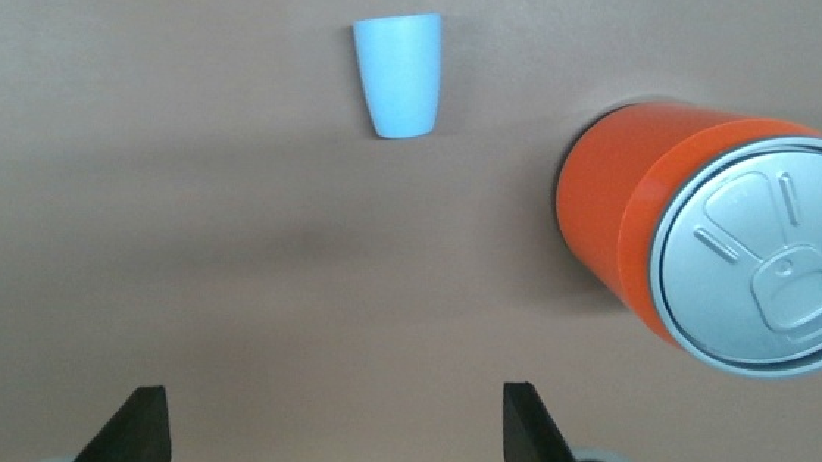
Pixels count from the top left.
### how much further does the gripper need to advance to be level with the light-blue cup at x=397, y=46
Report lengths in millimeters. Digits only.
333

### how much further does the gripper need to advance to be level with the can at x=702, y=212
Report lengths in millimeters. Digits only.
203

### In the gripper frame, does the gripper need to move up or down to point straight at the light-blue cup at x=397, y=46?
up

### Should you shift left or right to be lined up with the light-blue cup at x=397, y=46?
right

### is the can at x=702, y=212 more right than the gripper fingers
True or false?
true

